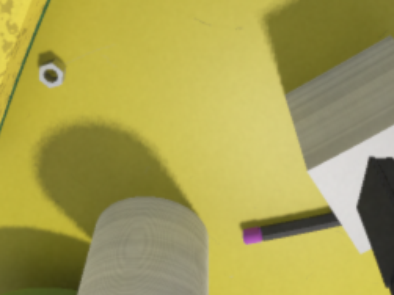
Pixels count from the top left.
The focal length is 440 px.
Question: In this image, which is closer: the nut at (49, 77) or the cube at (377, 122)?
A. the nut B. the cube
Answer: B.

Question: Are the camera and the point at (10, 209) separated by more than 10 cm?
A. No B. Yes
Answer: B.

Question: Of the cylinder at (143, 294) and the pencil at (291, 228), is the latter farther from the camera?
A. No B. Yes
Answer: B.

